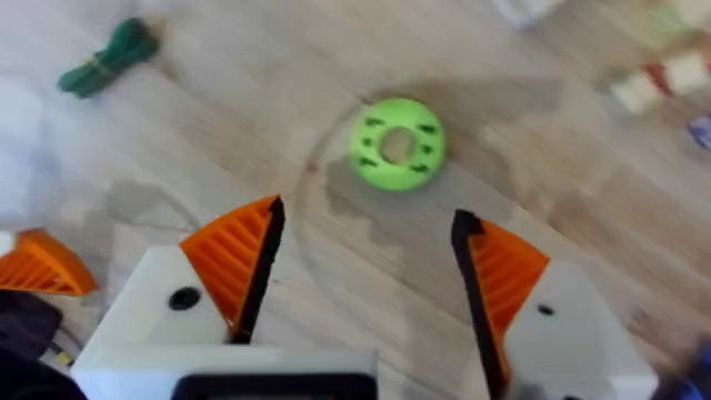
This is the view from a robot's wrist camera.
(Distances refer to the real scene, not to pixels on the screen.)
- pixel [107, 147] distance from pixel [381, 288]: 0.323 metres
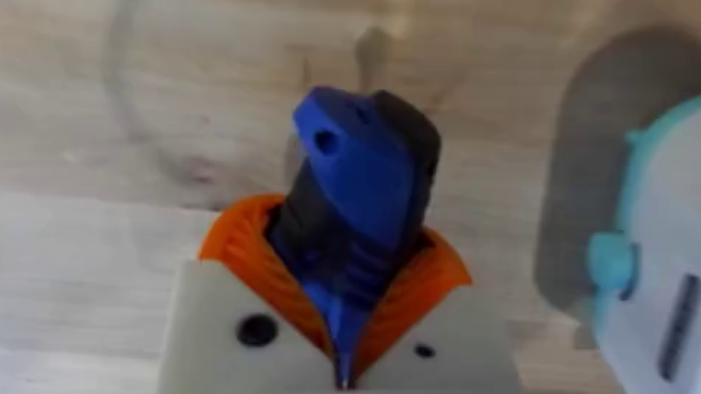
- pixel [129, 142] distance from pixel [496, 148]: 0.162 metres
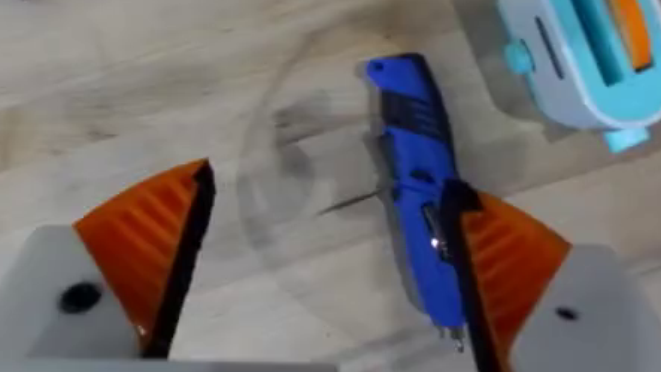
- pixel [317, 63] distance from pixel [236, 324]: 0.213 metres
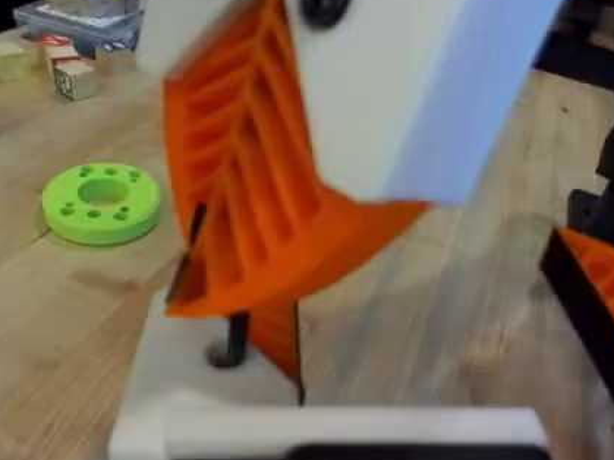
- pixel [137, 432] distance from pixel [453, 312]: 0.338 metres
